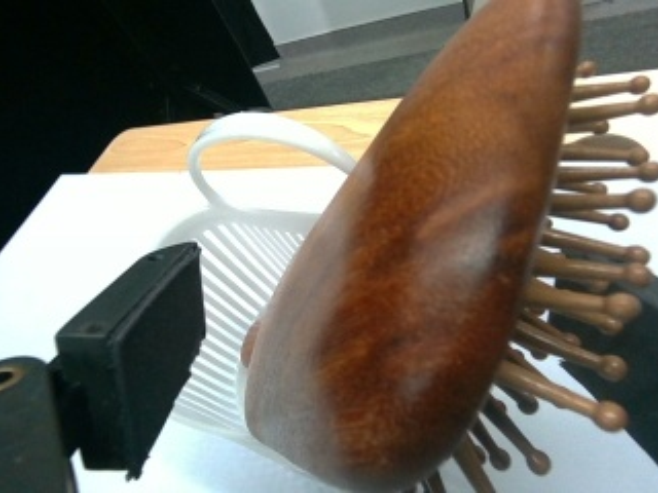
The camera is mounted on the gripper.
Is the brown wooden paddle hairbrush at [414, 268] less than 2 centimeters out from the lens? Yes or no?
No
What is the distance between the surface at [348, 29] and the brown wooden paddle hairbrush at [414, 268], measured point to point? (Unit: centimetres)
178.4 centimeters
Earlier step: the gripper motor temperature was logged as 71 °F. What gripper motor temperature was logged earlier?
71 °F
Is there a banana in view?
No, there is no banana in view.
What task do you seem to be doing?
Moving a hairbrush into or out of a basket
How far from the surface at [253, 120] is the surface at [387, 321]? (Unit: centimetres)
12.4 centimeters
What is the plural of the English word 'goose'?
The plural of 'goose' is 'geese'.
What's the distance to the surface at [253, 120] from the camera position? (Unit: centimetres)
15.5 centimeters
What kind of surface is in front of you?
A white-topped table with a wooden edge
